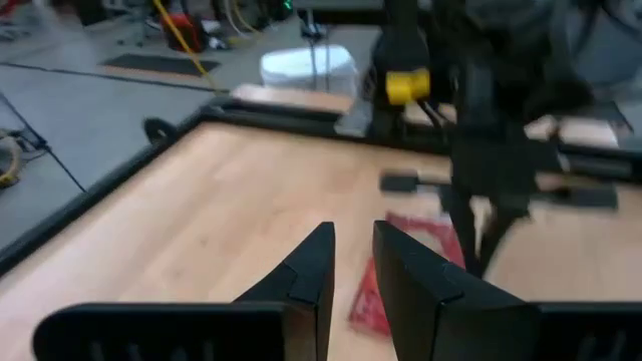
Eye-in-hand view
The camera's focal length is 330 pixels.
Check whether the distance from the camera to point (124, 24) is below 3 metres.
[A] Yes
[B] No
[B] No
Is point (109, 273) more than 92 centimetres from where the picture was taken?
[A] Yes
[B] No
[B] No
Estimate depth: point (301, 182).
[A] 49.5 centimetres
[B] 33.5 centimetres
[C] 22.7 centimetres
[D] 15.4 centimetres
[A] 49.5 centimetres
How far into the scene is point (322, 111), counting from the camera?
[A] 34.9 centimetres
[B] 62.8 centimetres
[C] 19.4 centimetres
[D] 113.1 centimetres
[B] 62.8 centimetres
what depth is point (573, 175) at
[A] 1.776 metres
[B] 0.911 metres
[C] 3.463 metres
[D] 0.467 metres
[D] 0.467 metres
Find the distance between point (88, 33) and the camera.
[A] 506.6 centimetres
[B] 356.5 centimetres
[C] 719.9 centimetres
[A] 506.6 centimetres
